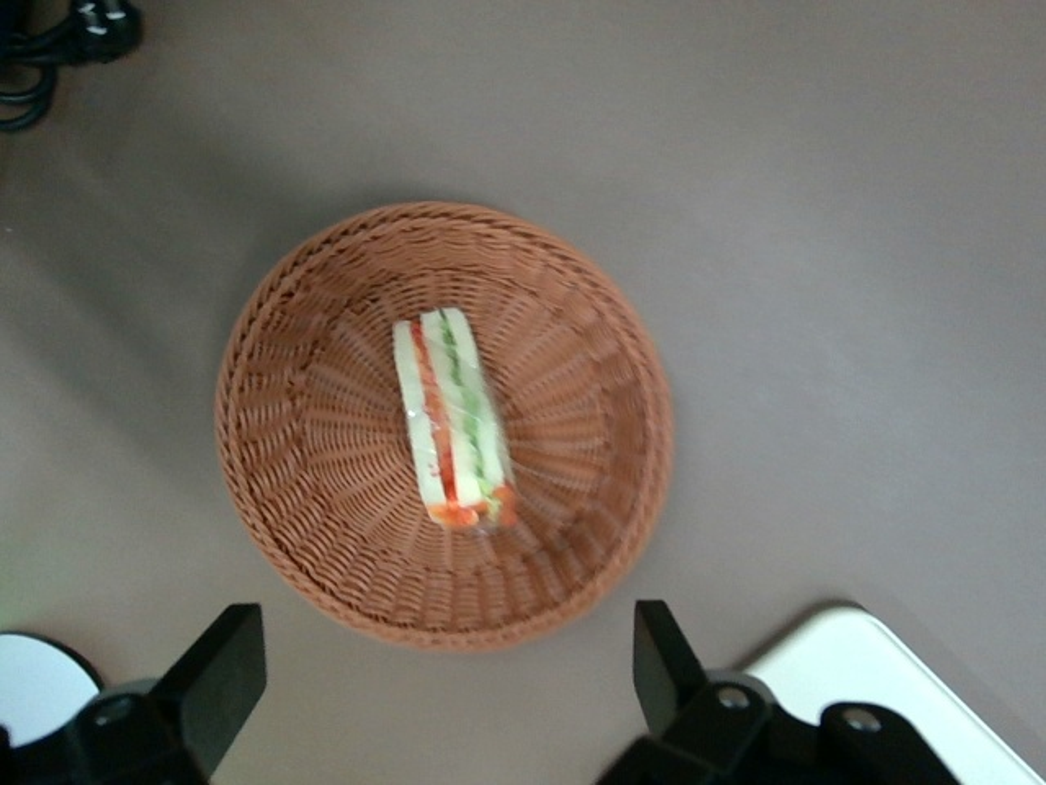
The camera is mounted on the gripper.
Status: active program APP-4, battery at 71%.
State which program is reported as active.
The active program is APP-4.
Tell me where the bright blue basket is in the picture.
The basket is brown, not blue; it's near the centre.
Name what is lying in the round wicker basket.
A sandwich with red and green fillings is lying in the basket.
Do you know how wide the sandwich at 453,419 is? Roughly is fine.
about 5cm
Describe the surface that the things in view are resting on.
They are resting on a plain, smooth grey surface.
